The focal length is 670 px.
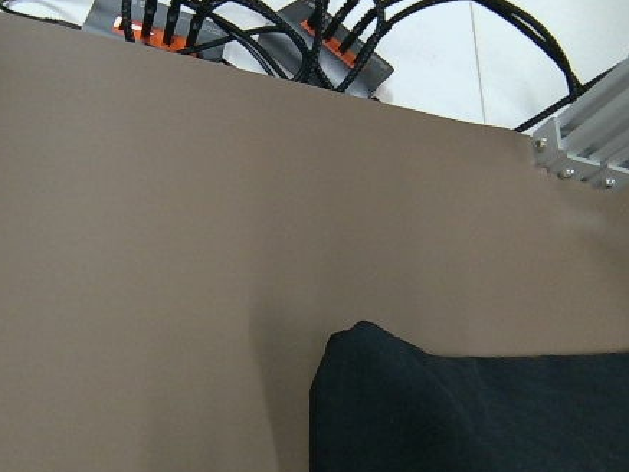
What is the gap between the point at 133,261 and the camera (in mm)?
313

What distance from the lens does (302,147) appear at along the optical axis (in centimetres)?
37.6

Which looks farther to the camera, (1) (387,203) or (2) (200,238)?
(1) (387,203)

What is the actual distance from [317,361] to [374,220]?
0.090 metres

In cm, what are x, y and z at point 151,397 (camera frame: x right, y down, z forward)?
(-7.1, 7.1, 28.8)

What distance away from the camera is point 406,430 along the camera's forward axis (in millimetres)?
303

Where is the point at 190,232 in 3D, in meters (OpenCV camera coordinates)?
(-0.062, -0.002, 0.331)

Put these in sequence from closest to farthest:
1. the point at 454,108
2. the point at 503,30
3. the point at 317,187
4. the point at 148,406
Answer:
1. the point at 148,406
2. the point at 317,187
3. the point at 454,108
4. the point at 503,30

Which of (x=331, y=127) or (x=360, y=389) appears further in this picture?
(x=331, y=127)

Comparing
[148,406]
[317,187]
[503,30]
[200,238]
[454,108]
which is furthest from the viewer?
[503,30]

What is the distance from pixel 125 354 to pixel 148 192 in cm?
8.5

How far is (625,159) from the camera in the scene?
41.8 cm

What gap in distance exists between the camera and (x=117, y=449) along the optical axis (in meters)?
0.272

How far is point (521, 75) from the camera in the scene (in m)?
0.566

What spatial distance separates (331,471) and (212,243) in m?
0.123

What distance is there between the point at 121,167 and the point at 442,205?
0.597 ft

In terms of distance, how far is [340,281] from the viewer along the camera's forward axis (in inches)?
13.80

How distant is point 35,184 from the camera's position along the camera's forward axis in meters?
0.312

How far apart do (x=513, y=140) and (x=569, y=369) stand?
14.4 cm

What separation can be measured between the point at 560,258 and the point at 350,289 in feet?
0.464

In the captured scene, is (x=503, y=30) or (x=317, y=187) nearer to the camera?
(x=317, y=187)

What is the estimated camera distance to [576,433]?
14.04 inches

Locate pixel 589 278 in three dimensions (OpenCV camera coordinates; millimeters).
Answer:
(164, 26, 413)
